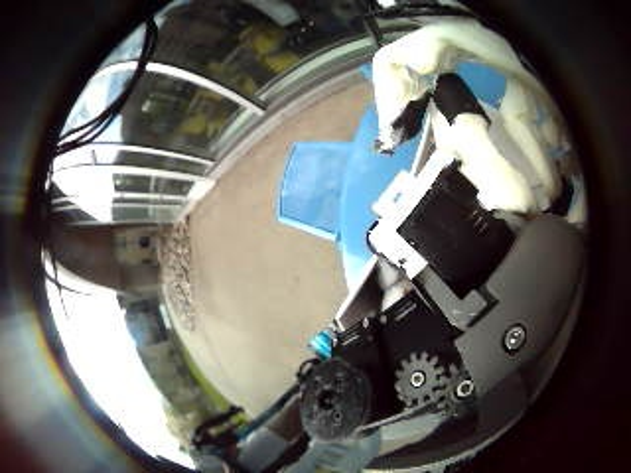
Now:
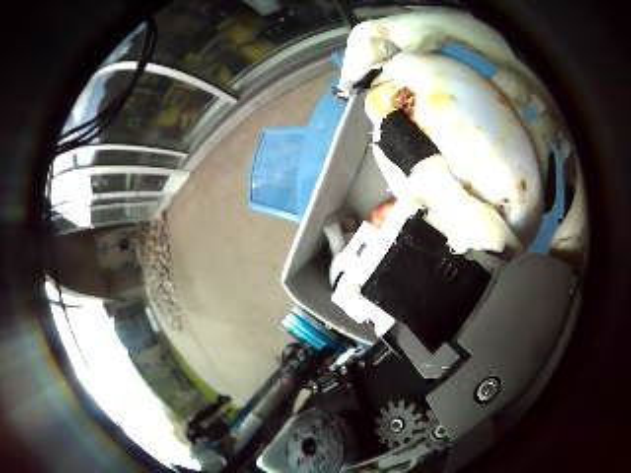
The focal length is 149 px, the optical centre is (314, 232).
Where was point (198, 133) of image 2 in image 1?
[224, 142]
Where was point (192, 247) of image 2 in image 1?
[214, 253]
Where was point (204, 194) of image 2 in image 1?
[229, 202]
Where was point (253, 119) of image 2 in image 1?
[280, 131]
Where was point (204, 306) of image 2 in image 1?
[221, 311]
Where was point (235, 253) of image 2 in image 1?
[258, 263]
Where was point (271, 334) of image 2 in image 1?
[289, 346]
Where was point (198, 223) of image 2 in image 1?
[222, 231]
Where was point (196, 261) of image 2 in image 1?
[217, 267]
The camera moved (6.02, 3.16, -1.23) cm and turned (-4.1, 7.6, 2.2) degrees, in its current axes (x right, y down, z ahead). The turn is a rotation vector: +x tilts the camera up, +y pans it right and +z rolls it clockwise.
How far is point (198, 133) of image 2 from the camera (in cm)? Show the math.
In image 1: (224, 142)
Lens distortion: too large to triangulate
Estimated depth ≈ 129.1 cm
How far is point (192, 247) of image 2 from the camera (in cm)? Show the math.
In image 1: (214, 253)
Lens distortion: too large to triangulate
Estimated depth ≈ 208.9 cm
